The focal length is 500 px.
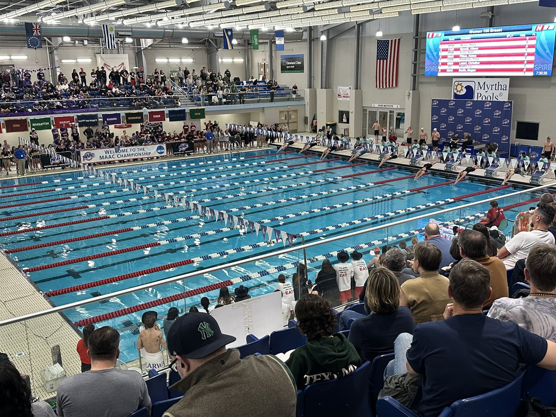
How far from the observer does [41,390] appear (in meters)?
4.12

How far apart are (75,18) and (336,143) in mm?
13544

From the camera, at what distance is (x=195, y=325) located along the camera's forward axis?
5.54 feet

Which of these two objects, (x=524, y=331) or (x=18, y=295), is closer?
(x=524, y=331)

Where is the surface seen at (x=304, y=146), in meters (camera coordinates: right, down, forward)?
(1.26, -2.94, 23.53)

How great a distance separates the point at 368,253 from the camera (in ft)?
20.9

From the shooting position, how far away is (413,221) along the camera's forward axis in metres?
6.07

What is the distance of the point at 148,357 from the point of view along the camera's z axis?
15.7 feet

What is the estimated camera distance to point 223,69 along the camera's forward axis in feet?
112

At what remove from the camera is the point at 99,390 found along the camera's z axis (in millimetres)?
2277

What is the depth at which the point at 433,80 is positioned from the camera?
23500mm

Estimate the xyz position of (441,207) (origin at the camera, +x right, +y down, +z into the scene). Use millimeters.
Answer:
(4537, -19, 13797)

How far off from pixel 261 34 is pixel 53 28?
38.8 feet

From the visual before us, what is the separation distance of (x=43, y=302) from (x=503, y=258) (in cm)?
713

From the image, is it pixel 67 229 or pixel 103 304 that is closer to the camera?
pixel 103 304

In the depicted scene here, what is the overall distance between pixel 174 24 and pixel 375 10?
28.3ft

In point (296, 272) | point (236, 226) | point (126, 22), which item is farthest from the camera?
point (126, 22)

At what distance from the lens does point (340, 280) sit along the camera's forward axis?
5820mm

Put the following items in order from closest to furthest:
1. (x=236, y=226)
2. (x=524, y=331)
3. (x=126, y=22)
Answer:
(x=524, y=331)
(x=236, y=226)
(x=126, y=22)

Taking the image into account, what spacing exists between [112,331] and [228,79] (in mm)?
28076

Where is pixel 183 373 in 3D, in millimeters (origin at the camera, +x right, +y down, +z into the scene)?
(-322, 562, 1695)

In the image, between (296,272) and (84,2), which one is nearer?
(296,272)

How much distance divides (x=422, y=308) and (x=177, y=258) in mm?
8071
